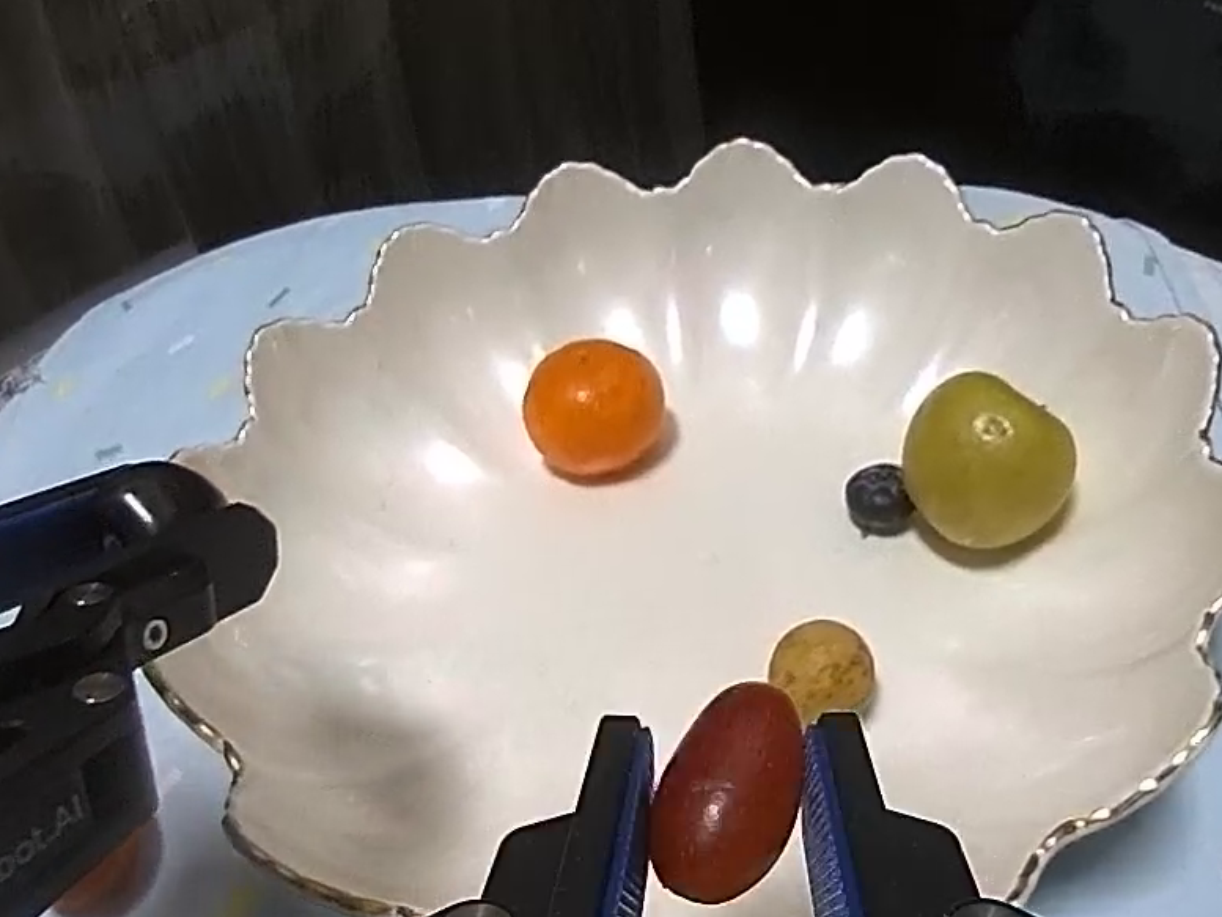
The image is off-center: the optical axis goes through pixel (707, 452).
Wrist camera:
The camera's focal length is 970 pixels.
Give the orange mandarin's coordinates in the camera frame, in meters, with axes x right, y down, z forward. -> (-0.038, -0.024, 0.292)
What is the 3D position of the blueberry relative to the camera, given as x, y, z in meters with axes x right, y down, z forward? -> (0.045, 0.003, 0.276)
